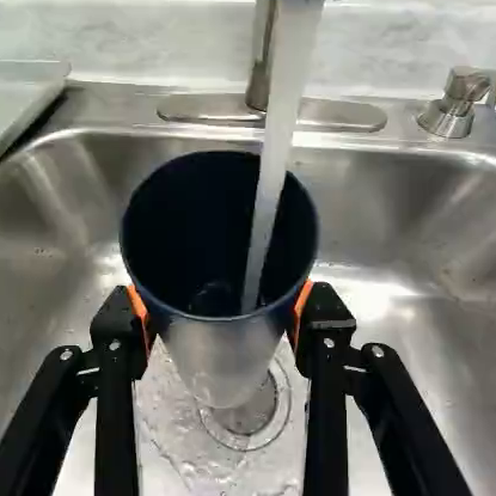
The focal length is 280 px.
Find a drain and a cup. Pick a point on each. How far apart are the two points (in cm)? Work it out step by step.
Drain: pixel (246, 427), depth ≈ 31.7 cm
Cup: pixel (185, 232), depth ≈ 15.5 cm
Gap in the image plane ≈ 23.1 cm
Depth gap = 31.7 - 15.5 = 16.2 cm
Distance = √(gap in the image plane² + depth gap²) = √(23.1² + 16.2²) = 28.2 cm
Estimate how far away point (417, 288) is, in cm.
38.1
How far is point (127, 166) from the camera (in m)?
0.344
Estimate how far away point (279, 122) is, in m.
0.105
